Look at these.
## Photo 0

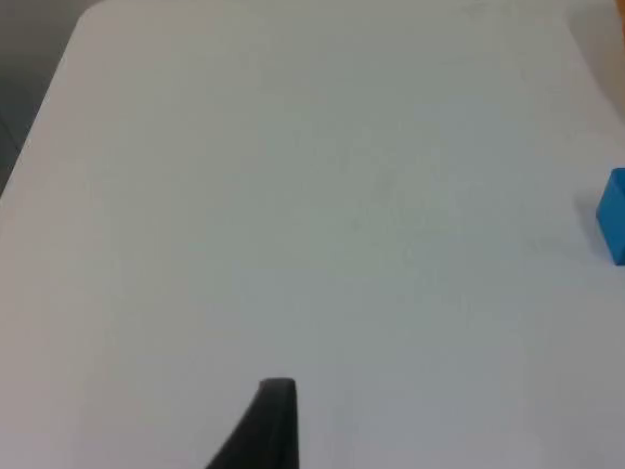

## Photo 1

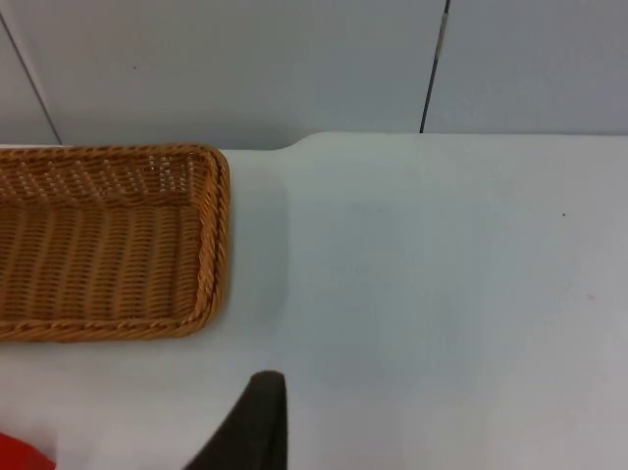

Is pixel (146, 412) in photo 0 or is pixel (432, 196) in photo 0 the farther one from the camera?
It's pixel (432, 196) in photo 0.
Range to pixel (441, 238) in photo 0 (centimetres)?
Approximately 49.1 centimeters.
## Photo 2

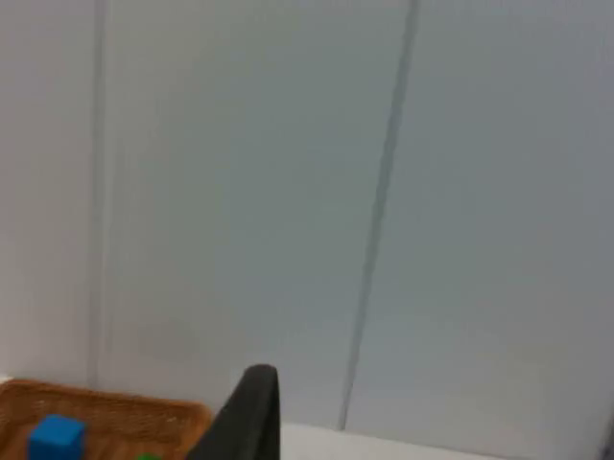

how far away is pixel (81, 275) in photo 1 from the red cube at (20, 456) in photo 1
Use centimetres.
Looks like 17.4 centimeters.
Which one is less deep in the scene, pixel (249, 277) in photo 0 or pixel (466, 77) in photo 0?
Pixel (249, 277) in photo 0 is nearer the lens.
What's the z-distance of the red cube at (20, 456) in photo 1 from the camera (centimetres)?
39.7 centimeters, roughly.
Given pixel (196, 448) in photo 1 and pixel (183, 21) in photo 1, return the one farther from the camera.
Pixel (183, 21) in photo 1 is more distant.
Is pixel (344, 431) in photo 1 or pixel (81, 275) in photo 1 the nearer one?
Pixel (344, 431) in photo 1 is closer.
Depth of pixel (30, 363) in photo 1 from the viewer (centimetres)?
Pixel (30, 363) in photo 1 sits about 48.8 centimeters away.
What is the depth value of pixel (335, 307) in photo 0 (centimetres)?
Close to 45.7 centimeters.
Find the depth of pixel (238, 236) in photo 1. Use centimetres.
Looks like 56.4 centimeters.
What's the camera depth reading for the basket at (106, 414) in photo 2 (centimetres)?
It's about 82.6 centimeters away.
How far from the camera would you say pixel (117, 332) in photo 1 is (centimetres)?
Looks like 43.6 centimeters.
